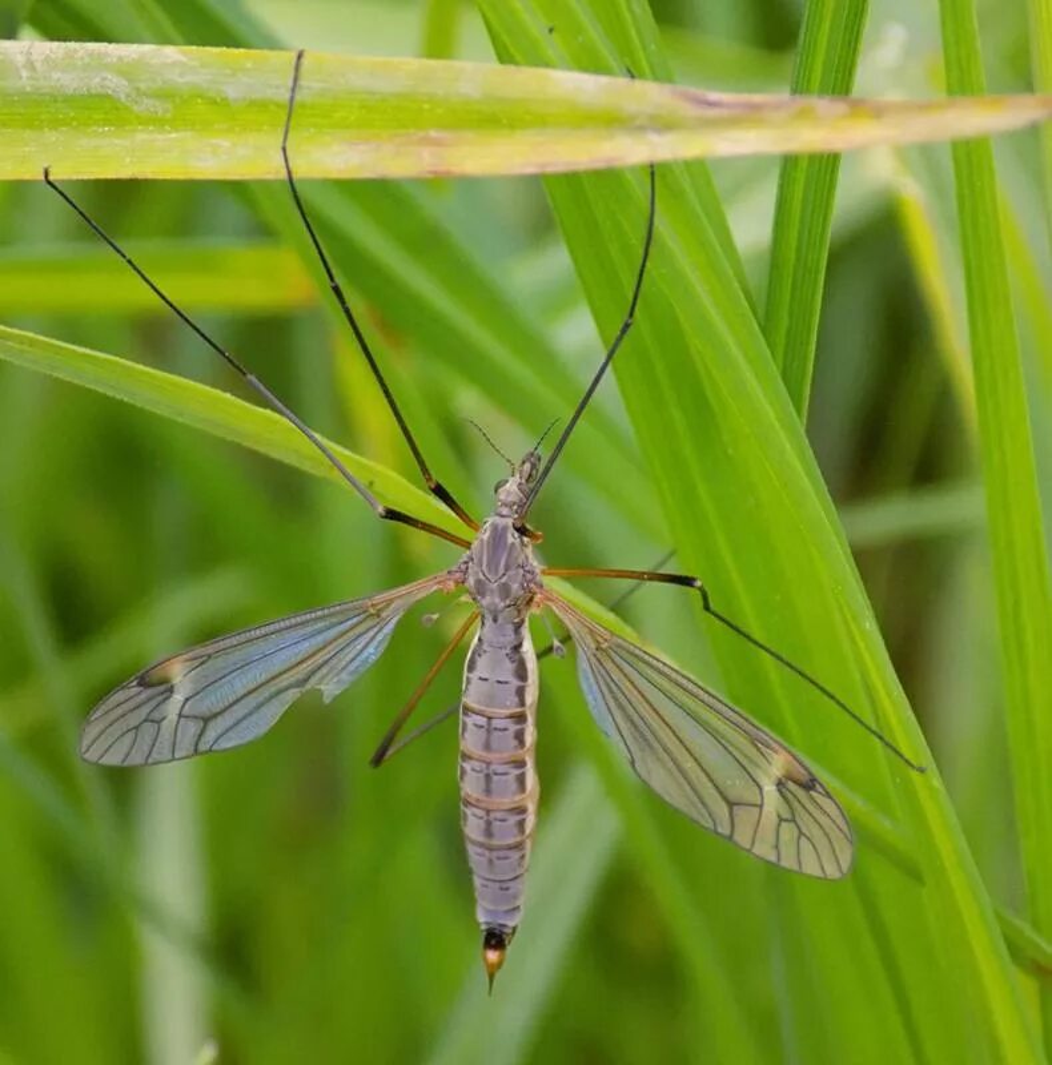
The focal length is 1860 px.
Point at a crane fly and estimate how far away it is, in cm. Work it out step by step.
Pixel: (497, 671)
Endpoints: (44, 179), (850, 838)
Size in pixels = √((850 − 44)² + (838 − 179)²) = 1041 px
Real size ≈ 4.8 cm
Distance from the camera = focal length × real size ÷ size in pixels = 1860 × 4.8 ÷ 1041 = 8.6 cm
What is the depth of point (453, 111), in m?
0.063
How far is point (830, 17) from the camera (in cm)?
6.7
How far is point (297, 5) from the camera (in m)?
0.115
